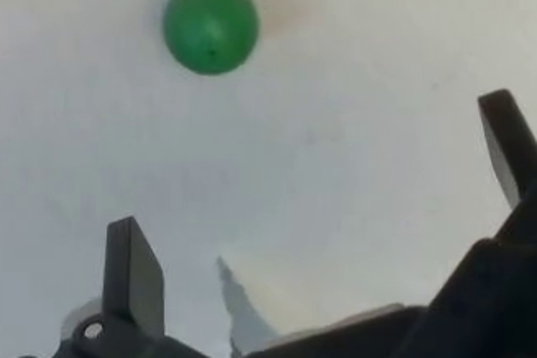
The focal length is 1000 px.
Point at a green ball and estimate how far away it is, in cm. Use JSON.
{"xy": [212, 15], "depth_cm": 44.2}
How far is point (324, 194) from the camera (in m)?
0.572
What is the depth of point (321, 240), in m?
0.601
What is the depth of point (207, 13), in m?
0.442
